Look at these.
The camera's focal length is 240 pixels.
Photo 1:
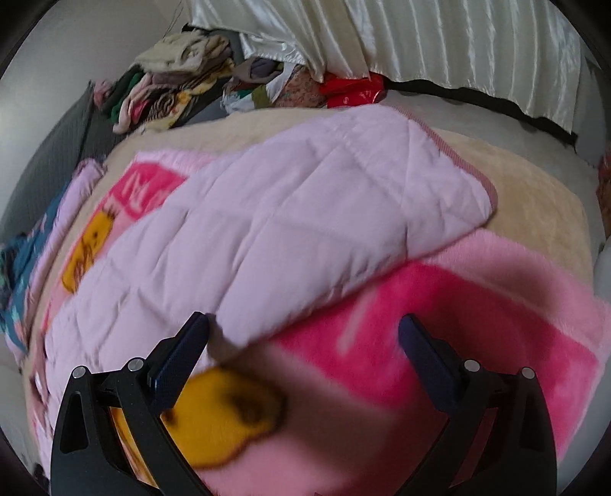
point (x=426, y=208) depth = 9.6 centimetres
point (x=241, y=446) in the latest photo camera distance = 7.9 centimetres
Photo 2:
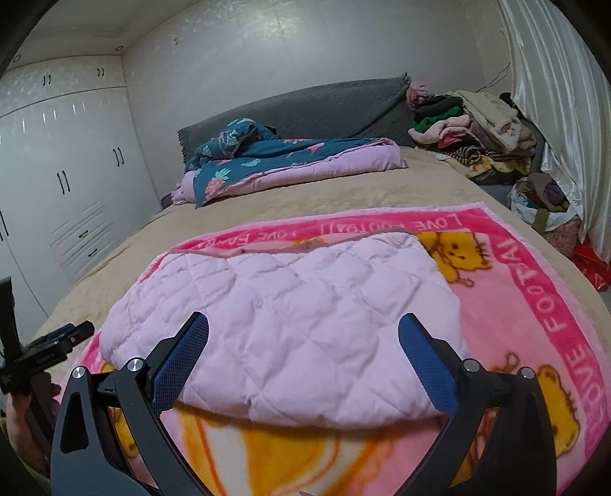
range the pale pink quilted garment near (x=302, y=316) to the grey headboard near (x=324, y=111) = 186.2 centimetres
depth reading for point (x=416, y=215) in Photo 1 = 9.5 centimetres
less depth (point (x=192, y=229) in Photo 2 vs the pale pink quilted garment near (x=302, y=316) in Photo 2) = The pale pink quilted garment near (x=302, y=316) in Photo 2
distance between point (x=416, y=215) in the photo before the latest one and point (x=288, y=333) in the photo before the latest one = 8.0 centimetres
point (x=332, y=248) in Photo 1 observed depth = 9.5 centimetres
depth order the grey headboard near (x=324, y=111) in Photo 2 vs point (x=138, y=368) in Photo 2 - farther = The grey headboard near (x=324, y=111) in Photo 2
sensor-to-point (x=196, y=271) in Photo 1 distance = 10.9 centimetres
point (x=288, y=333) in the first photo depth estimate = 10.5 centimetres
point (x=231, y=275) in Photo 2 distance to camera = 37.0 centimetres
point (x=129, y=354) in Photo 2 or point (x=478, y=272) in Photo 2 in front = Point (x=129, y=354) in Photo 2
